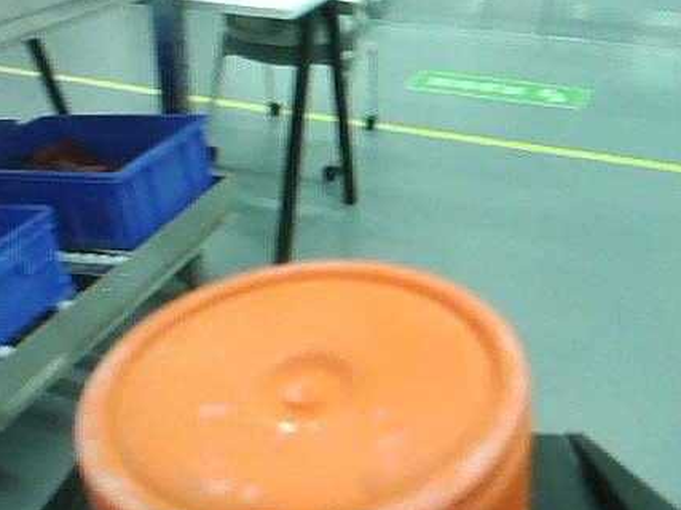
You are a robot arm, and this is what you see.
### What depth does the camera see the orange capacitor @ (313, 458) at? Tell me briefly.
7.6 centimeters, roughly.

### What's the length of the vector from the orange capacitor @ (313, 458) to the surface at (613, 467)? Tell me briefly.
Estimated: 4.7 centimeters.

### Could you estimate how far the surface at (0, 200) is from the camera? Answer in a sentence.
It's roughly 155.5 centimeters from the lens.

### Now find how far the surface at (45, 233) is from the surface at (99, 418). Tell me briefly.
Straight line: 131.2 centimeters.

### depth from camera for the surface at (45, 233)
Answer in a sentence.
It's roughly 130.9 centimeters from the lens.

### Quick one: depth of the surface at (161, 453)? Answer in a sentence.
Its depth is about 7.8 centimeters.

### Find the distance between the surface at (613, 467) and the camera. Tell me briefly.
Depth: 10.3 centimeters.

